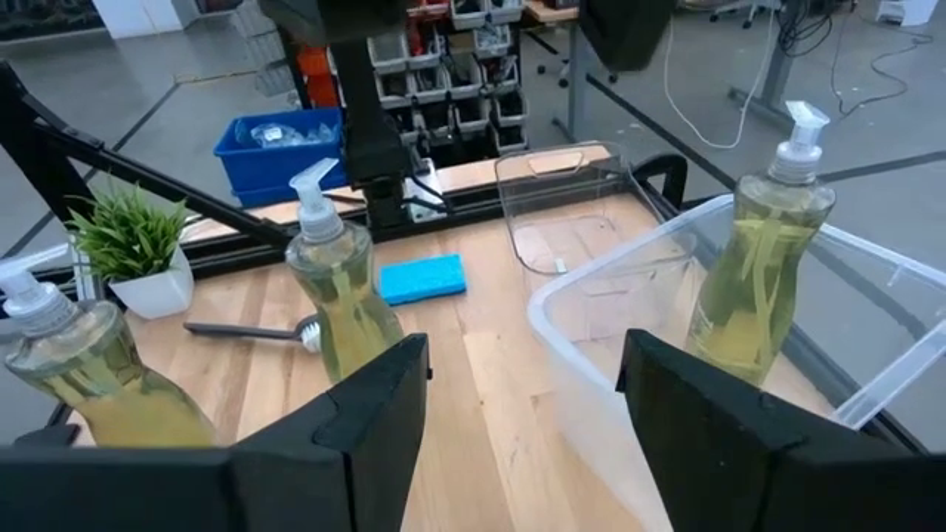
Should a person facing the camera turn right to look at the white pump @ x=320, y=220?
yes
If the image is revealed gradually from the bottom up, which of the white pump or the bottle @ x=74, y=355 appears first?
the bottle
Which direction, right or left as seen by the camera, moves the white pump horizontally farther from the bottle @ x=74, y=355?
right
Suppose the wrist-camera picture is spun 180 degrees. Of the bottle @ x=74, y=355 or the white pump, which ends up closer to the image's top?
the bottle
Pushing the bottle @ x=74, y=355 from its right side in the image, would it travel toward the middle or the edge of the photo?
the edge
